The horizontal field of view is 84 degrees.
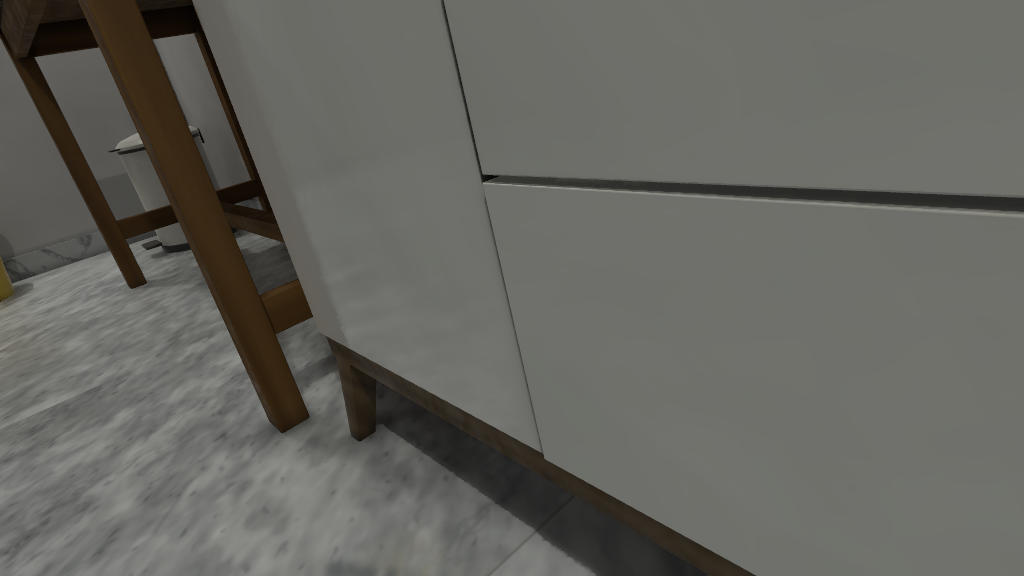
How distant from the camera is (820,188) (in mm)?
189

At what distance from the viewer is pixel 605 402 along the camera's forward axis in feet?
1.052

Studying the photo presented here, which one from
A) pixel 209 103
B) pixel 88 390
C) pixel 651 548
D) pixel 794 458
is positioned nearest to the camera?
pixel 794 458

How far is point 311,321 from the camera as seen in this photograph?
44.17 inches

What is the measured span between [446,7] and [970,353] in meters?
0.261

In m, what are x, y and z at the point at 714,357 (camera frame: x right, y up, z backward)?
(0.089, -0.031, -0.250)

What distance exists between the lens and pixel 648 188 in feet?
0.804

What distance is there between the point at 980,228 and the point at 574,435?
24.4 centimetres

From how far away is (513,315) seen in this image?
0.353 meters

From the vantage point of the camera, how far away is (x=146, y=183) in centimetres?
181.3

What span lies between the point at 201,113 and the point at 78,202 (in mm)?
553

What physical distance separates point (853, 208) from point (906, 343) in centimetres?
4.9

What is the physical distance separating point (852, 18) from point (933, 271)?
0.079m

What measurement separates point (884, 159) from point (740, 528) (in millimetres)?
193

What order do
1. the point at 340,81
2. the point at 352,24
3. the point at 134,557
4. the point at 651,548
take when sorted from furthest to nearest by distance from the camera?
the point at 134,557 > the point at 651,548 > the point at 340,81 > the point at 352,24

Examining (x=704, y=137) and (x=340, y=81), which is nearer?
(x=704, y=137)

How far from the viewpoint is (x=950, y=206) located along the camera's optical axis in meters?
0.167

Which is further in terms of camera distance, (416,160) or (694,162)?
(416,160)

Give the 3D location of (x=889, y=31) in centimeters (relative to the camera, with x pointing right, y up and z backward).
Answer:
(10.5, 7.1, -15.8)

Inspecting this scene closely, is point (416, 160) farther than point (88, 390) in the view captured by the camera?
No

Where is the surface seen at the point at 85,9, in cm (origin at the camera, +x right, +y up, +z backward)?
(-43.7, 28.6, -58.4)

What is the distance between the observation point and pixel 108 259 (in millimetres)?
2030

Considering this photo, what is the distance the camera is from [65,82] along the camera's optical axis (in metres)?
2.001
